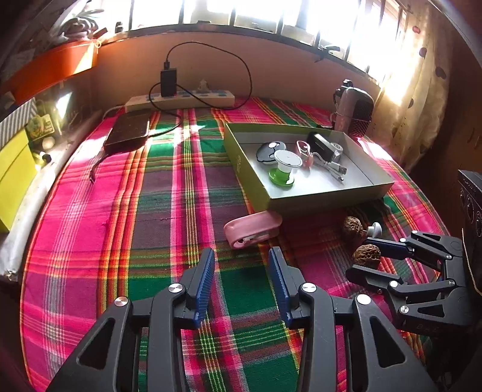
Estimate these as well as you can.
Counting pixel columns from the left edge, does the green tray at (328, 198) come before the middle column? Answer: no
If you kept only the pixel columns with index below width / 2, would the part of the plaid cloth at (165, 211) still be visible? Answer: yes
